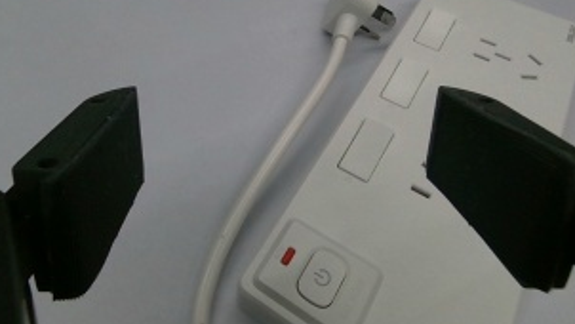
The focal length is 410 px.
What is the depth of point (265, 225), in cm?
18.5
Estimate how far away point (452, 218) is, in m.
0.159
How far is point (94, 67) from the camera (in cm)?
24.1
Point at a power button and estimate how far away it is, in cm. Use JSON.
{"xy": [322, 279], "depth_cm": 14.4}
